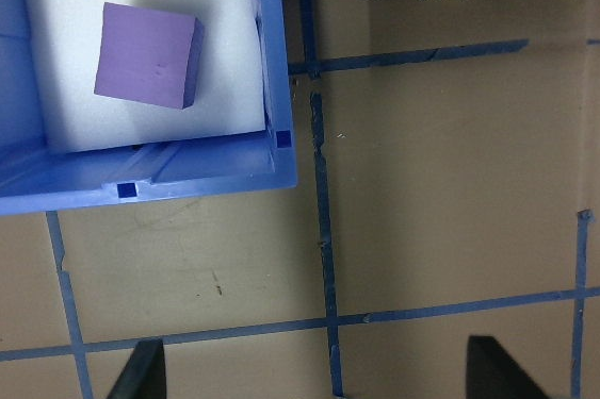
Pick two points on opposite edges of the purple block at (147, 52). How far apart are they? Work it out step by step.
True size: about 5.9 cm
Edges: (141, 102), (154, 9)
Apparent size = sqrt((154 - 141)^2 + (102 - 9)^2) = 94 px
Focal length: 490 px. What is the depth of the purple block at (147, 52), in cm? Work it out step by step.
Distance = focal length * true size / apparent size = 490 * 5.9 / 94 = 30.8 cm
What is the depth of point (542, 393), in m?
0.113
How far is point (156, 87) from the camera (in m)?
0.320
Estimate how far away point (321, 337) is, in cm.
47.1
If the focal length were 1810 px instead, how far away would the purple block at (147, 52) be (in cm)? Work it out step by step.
Distance = focal length * true size / apparent size = 1810 * 5.9 / 94 = 113.6 cm
